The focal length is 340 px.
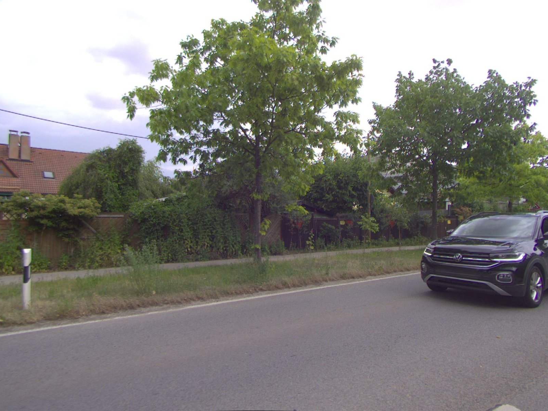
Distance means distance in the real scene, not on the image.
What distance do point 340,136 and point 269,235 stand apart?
8.52 metres

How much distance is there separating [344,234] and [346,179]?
3150mm

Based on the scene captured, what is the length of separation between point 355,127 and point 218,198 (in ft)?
27.2

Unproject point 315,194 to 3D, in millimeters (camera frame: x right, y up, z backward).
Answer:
(2577, 694, -21450)

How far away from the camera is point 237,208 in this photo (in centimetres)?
1672

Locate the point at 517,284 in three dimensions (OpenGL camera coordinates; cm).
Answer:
(416, -130, -599)

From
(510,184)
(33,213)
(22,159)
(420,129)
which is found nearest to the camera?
(33,213)

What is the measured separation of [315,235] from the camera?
58.5 feet

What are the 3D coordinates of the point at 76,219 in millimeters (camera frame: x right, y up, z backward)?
(-7210, -496, -11958)

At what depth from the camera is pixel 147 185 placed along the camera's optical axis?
650 inches

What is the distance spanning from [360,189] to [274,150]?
12.3 m

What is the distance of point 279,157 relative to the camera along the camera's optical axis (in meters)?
9.78

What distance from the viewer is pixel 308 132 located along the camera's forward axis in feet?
28.3

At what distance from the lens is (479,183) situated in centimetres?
2100

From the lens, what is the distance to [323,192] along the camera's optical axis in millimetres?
19353

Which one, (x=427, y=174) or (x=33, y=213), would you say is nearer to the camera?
(x=33, y=213)

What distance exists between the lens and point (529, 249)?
607cm

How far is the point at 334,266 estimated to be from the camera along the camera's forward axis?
8658 millimetres

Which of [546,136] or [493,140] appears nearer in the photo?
[493,140]

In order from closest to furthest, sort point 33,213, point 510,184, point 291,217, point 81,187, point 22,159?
point 33,213 < point 81,187 < point 291,217 < point 510,184 < point 22,159

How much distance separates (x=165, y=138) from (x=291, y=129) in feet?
12.8

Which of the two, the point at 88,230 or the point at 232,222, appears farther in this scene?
the point at 232,222

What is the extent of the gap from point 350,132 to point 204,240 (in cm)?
784
